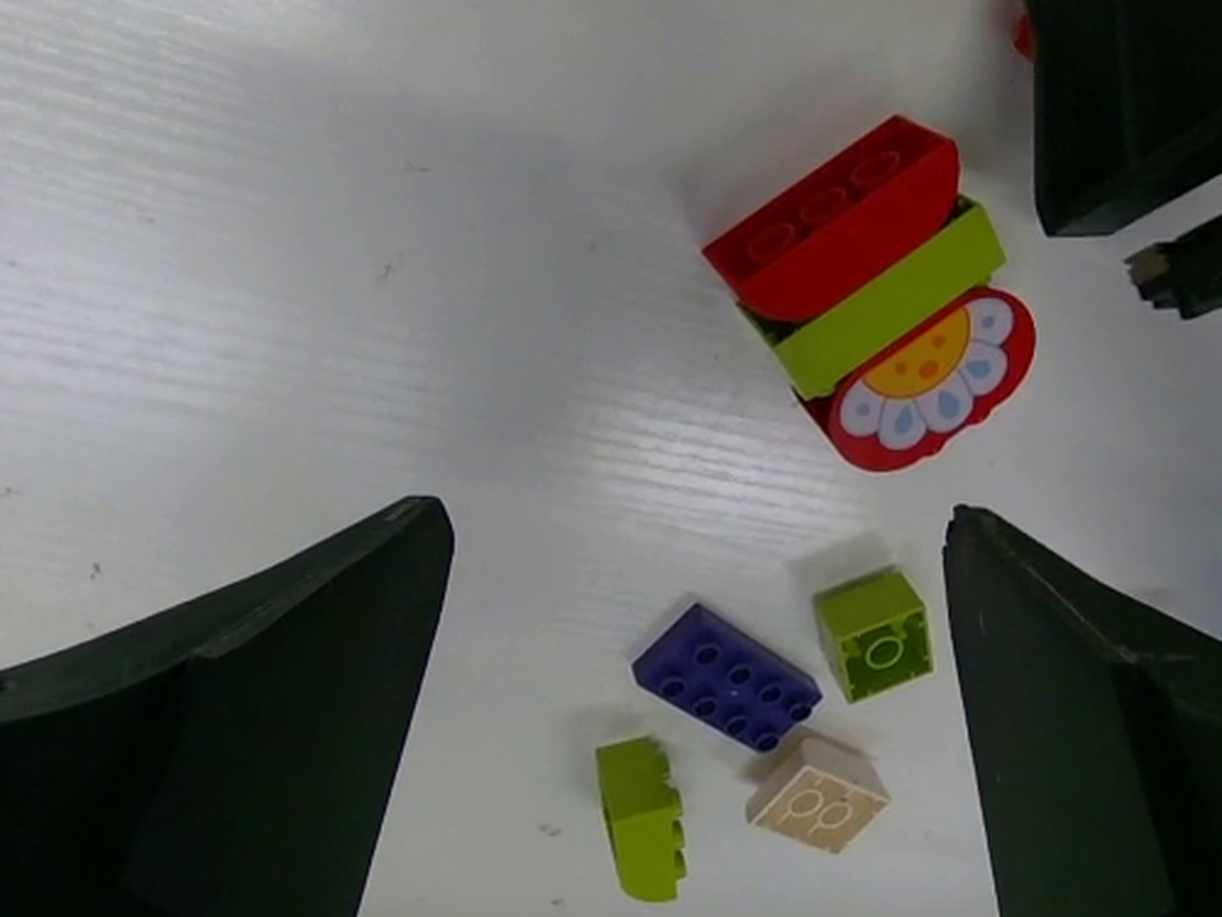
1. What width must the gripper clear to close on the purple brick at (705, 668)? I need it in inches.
1.3 inches
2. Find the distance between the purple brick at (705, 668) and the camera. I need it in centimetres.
31.0 centimetres
